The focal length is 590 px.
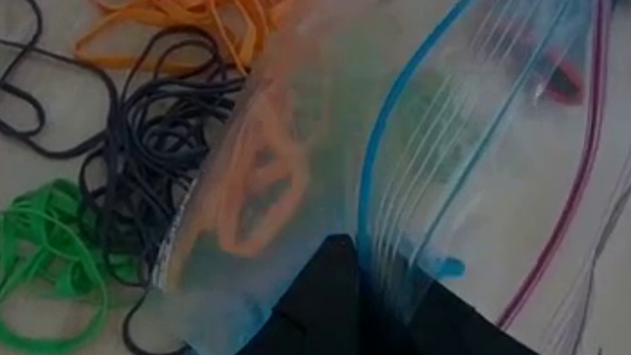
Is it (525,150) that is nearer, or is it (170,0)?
(170,0)

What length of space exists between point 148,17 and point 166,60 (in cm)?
2.2

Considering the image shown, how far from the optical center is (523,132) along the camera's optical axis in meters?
0.37

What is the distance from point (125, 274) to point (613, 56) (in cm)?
35.4

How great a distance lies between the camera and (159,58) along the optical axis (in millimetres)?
278

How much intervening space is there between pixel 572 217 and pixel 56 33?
315 mm

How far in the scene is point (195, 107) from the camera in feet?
0.91

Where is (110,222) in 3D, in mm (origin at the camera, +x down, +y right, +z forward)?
(19, -88, 250)

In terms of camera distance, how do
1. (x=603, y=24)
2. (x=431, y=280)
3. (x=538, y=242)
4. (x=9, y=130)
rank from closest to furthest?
(x=431, y=280) → (x=9, y=130) → (x=538, y=242) → (x=603, y=24)

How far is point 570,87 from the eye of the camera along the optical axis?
0.39 meters

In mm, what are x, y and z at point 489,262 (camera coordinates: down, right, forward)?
(49, 100, 341)

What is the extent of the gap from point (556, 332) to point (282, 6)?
0.25 metres

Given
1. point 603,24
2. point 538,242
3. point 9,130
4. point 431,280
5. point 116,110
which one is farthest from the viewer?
point 603,24

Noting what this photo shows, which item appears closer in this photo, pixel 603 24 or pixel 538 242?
pixel 538 242

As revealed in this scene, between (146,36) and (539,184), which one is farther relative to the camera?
(539,184)

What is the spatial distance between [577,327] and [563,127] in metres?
0.12

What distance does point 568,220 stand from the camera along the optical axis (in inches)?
14.61

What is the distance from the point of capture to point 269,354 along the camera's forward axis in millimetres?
63

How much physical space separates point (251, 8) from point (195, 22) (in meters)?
0.03

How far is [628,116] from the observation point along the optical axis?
407 mm

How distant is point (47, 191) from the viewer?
246 mm

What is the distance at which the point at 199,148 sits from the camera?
275 millimetres

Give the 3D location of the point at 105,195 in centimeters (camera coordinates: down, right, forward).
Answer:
(0.8, -9.2, 25.5)
